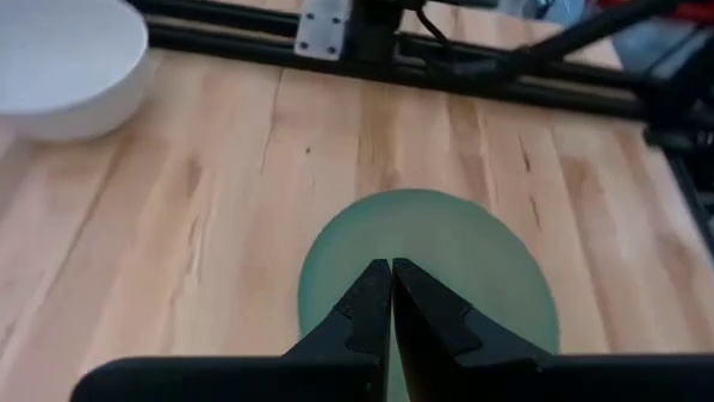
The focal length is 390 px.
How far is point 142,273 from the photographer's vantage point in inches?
11.61

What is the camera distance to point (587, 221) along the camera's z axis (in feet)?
1.26

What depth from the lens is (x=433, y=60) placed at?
1.494ft

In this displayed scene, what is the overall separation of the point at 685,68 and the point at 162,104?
1.853 ft

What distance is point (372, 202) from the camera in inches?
11.28

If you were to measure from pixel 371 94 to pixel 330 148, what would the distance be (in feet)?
0.31

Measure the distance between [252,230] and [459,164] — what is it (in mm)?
218

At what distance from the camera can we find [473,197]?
380 mm

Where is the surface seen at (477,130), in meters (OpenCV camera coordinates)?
(0.134, -0.078, 0.430)

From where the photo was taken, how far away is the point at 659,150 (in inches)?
18.02

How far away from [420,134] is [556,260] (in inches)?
7.18

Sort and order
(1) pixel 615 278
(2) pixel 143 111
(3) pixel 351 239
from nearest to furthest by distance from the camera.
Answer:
1. (3) pixel 351 239
2. (1) pixel 615 278
3. (2) pixel 143 111

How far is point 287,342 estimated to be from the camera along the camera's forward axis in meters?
0.28

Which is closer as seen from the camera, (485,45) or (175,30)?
(175,30)

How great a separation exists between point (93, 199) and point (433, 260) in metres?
0.28

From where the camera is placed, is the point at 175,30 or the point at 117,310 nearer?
the point at 117,310

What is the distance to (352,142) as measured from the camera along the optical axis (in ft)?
1.29

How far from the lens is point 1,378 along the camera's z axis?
24.7 cm

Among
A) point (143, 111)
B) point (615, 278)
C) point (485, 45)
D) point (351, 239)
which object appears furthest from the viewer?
point (485, 45)

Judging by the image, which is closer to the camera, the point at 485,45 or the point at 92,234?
the point at 92,234

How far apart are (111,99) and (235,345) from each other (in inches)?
8.55

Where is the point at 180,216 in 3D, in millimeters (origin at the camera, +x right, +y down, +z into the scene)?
(-149, 13, 325)

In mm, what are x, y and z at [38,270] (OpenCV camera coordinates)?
(-239, 52, 286)
